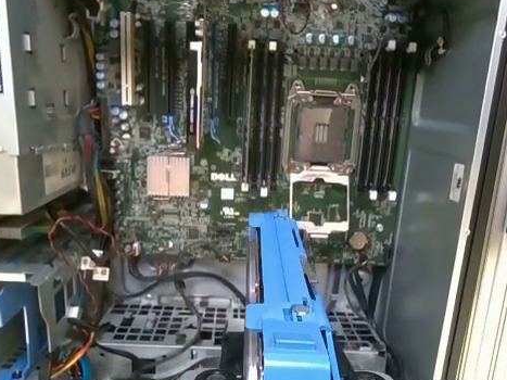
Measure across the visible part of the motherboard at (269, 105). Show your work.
True size ~ 32.3 cm
Endpoints: (99, 99), (408, 110)
Size in pixels = sqrt((408 - 99)**2 + (110 - 99)**2) = 309 px
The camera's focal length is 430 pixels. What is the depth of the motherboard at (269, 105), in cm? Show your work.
Depth = focal length * true size / size in pixels = 430 * 32.3 / 309 = 44.9 cm
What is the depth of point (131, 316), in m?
0.487
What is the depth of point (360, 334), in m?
0.473
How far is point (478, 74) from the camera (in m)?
0.329
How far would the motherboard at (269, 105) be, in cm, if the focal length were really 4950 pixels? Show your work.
Depth = focal length * true size / size in pixels = 4950 * 32.3 / 309 = 517.4 cm
